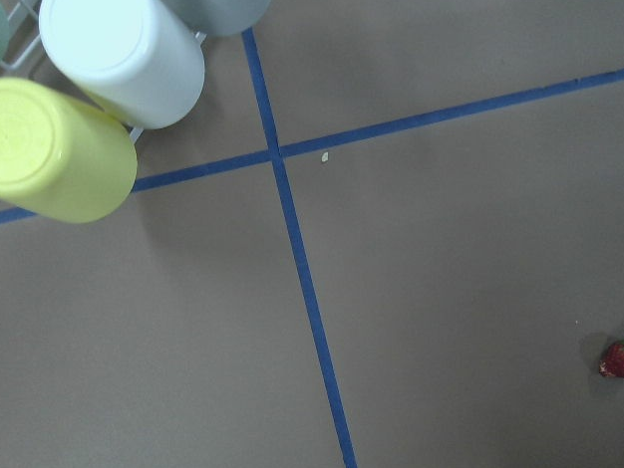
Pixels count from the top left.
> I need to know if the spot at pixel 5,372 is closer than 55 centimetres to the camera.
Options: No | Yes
Yes
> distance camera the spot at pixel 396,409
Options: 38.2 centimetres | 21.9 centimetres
38.2 centimetres
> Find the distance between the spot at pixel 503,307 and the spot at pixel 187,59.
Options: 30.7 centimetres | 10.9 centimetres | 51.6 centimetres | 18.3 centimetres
30.7 centimetres
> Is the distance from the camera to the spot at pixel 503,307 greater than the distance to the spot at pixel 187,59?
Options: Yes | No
Yes
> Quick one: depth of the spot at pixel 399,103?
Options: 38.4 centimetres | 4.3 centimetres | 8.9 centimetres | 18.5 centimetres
38.4 centimetres
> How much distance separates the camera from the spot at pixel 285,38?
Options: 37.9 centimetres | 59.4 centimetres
37.9 centimetres
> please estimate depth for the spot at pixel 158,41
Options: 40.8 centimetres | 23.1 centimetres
23.1 centimetres
